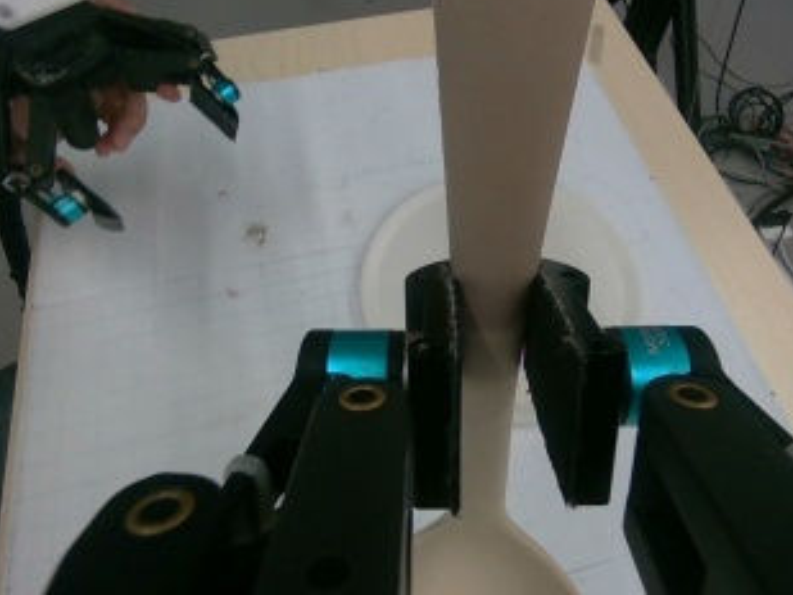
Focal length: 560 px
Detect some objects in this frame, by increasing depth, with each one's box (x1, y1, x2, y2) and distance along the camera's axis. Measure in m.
white plate: [359, 187, 642, 328], 0.436 m
white power adapter: [757, 226, 793, 246], 1.233 m

